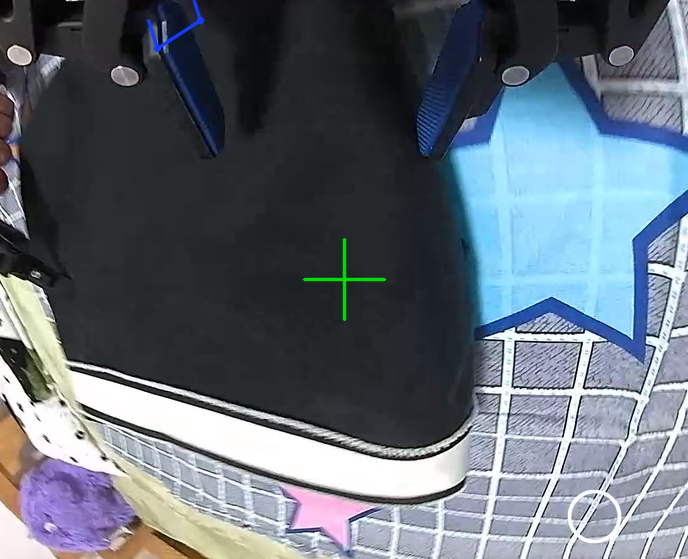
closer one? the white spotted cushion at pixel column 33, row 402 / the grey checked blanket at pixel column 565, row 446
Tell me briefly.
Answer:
The grey checked blanket is nearer.
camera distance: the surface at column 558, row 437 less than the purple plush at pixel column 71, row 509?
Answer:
Yes
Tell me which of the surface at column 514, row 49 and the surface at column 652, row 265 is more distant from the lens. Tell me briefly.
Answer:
Probably the surface at column 652, row 265.
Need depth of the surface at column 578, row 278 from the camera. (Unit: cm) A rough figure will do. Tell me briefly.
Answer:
It's about 15 cm away.
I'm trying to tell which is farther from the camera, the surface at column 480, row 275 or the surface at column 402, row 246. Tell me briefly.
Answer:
The surface at column 480, row 275, by depth.
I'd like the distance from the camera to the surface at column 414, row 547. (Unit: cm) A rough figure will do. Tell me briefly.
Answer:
Roughly 30 cm from the viewpoint.
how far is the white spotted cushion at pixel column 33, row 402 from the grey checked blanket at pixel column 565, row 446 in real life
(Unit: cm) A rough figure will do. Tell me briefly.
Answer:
It comes to 104 cm.
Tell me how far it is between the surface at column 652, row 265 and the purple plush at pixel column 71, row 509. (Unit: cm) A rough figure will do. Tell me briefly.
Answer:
Around 136 cm, point to point.
